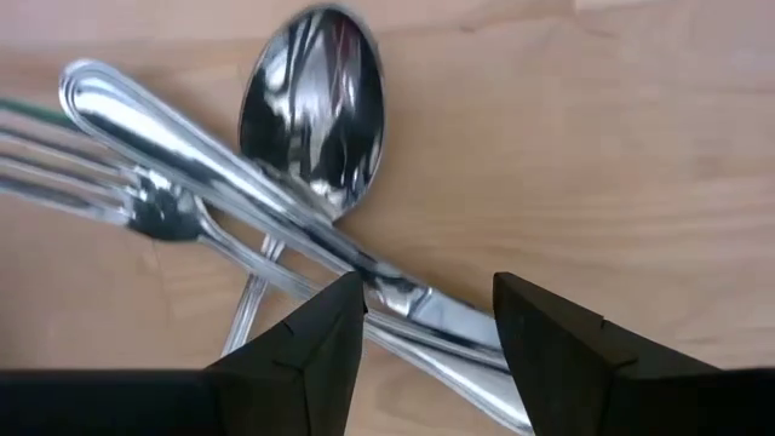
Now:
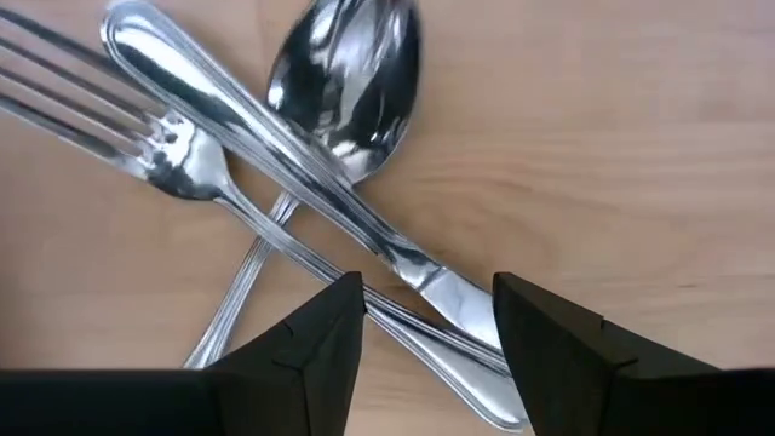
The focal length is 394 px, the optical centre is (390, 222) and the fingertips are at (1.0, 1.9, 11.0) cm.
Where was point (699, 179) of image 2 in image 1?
[698, 236]
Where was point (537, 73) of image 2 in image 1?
[519, 131]
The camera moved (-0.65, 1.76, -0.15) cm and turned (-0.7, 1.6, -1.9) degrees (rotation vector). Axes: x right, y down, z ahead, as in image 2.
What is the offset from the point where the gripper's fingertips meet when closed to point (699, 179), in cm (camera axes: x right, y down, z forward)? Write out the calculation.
Match in image 1: (698, 236)
Lens distortion: small
Without the rotation = (698, 236) rotated by (0.7, -1.6, 1.9) degrees = (680, 241)
Parallax in y = 241 - 179 = 62 px
Pixels from centre = 241 - 222 = 19 px
Depth = (focal length * move down - pixels from centre * move ahead) / parallax = (394 * 1.76 - 19 * (-0.15)) / 62 = (693.44 - (-2.85)) / 62 = 696.29 / 62 = 11.2 cm
Right of the camera = (x - centre x) * depth / focal length = (699 - 390) * 11.2 / 394 = 8.8 cm
Down from the camera = (y - centre y) * depth / focal length = (179 - 222) * 11.2 / 394 = -1.2 cm
From the fingertips = (right, down, depth) - fingertips = (8.8, -1.2, 11.2) - (1.0, 1.9, 11.0) = (7.8, -3.1, 0.2) cm
Is that point where the fingertips would close? no
